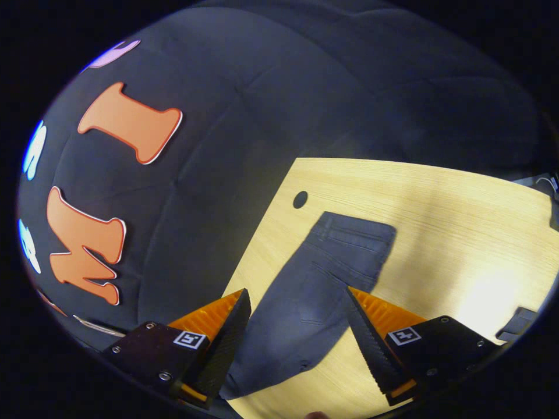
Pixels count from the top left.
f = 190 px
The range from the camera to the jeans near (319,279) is 33 cm.
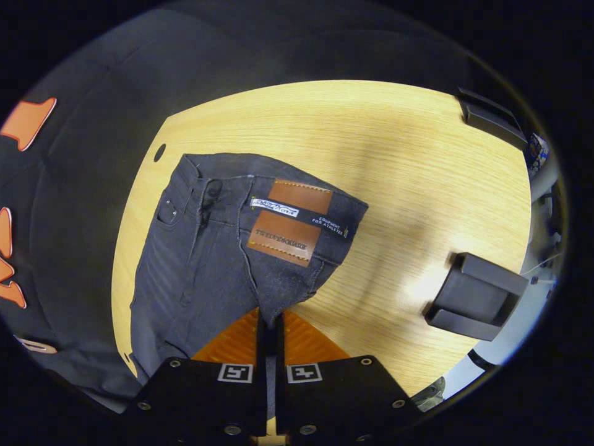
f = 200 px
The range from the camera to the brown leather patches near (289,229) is 14 cm.
